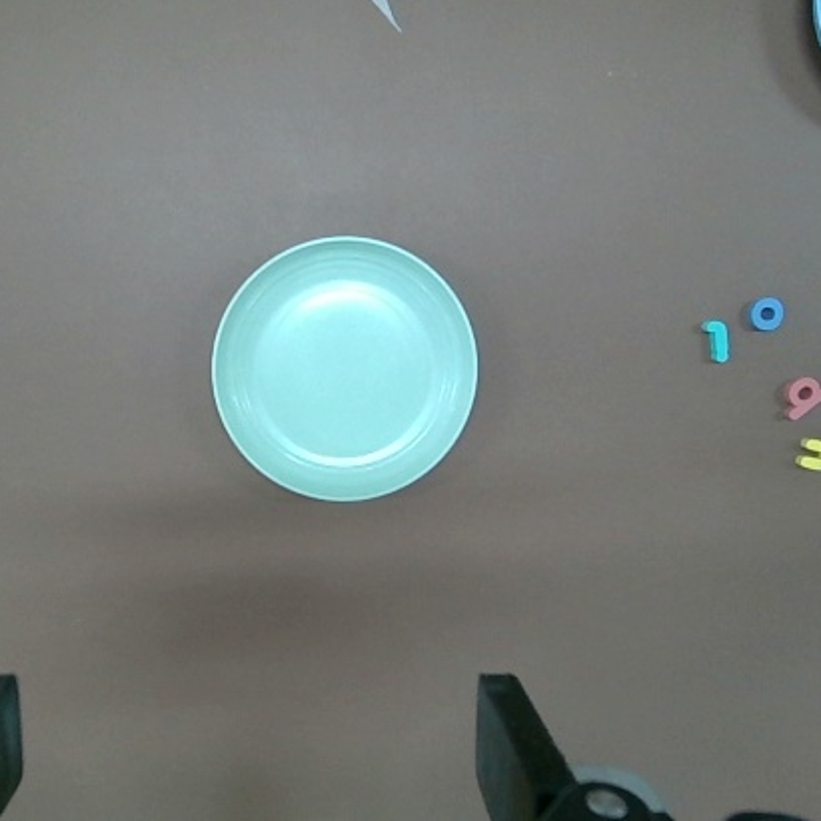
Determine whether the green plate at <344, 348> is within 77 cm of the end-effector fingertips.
Yes
